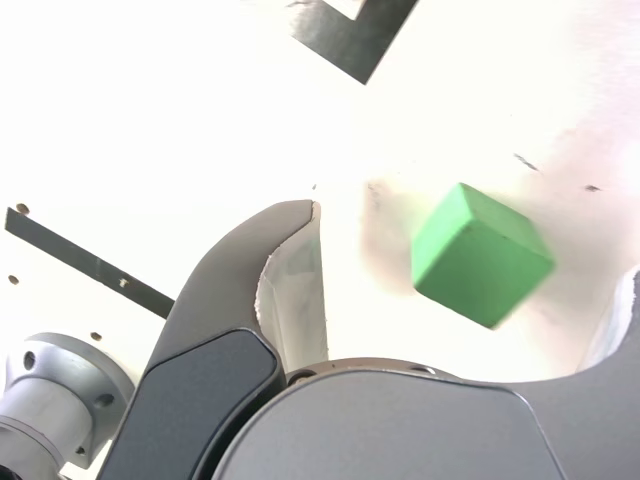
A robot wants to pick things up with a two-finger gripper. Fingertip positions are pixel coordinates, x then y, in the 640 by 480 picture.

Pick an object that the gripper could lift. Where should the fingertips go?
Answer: [[426, 301], [515, 162]]

